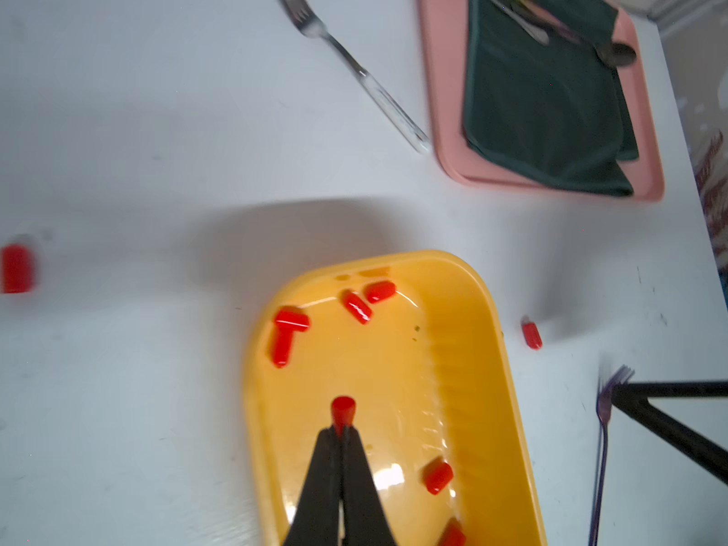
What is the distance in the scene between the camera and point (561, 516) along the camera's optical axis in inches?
12.14

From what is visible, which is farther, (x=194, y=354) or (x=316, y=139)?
(x=316, y=139)

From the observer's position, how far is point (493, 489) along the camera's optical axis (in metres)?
0.23

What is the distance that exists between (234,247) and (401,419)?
172 millimetres

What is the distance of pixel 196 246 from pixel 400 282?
0.15 metres

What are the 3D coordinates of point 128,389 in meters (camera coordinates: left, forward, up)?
(0.135, 0.164, -0.062)

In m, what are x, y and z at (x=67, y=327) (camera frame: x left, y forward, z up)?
(0.163, 0.155, -0.028)

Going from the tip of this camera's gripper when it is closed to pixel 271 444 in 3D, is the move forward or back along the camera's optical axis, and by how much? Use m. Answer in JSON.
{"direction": "forward", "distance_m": 0.099}

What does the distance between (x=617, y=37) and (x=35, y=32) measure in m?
0.64

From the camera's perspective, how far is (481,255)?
301 mm

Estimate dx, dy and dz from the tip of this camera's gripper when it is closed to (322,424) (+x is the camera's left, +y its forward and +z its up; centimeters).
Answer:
(2.1, 11.6, -4.9)

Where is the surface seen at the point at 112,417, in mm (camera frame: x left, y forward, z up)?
(140, 160, -76)

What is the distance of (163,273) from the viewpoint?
7.04 inches

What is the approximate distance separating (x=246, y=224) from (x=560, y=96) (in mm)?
394

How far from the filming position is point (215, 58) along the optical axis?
20.8cm

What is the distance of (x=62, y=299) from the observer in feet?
0.51

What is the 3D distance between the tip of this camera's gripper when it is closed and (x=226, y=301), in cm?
13.2

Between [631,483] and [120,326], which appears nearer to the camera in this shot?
[120,326]

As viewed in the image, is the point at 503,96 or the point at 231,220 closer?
the point at 231,220

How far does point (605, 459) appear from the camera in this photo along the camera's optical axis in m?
0.34

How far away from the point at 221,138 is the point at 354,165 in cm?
10.2

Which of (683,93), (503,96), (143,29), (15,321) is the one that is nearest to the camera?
(15,321)

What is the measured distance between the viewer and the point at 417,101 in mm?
289

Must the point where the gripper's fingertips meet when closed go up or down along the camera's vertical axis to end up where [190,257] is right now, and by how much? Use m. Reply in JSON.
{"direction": "up", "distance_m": 0.058}

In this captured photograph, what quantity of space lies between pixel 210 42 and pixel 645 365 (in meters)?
0.56

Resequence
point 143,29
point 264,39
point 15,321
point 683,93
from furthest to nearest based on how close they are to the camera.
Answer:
point 683,93
point 264,39
point 143,29
point 15,321

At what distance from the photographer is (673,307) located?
45.1 centimetres
